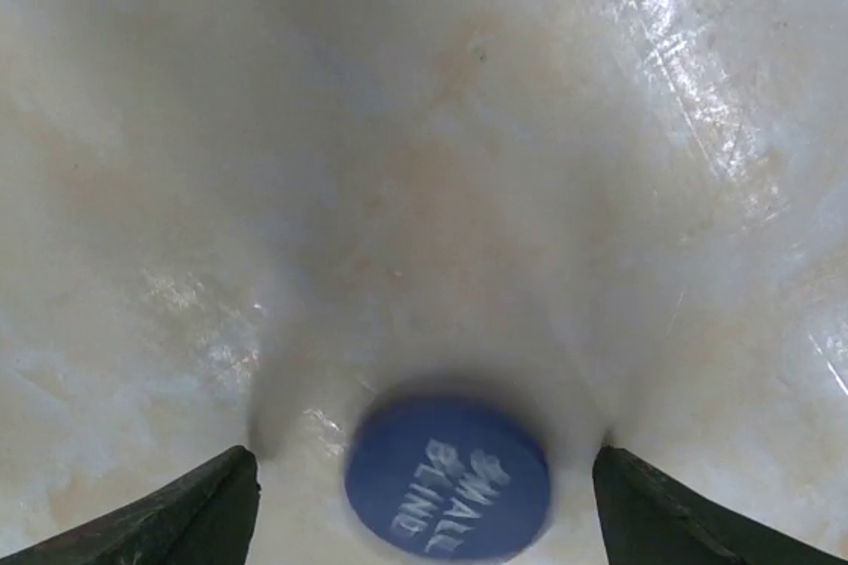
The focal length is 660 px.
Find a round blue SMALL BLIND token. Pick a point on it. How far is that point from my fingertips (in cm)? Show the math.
Where the fingertips would meet: pixel (429, 458), depth ≈ 14.9 cm
Round blue SMALL BLIND token: pixel (448, 470), depth ≈ 14.0 cm
Forward = object depth - fingertip depth = 14.0 - 14.9 = -0.9 cm
Right of the fingertips ≈ 0.4 cm
Down from the fingertips ≈ 0.1 cm
Distance = √(forward² + right² + down²) = √((-0.9)² + 0.4² + 0.1²) = 1.0 cm
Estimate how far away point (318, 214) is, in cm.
12.3
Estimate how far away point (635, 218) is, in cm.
12.2
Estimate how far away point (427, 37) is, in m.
0.107
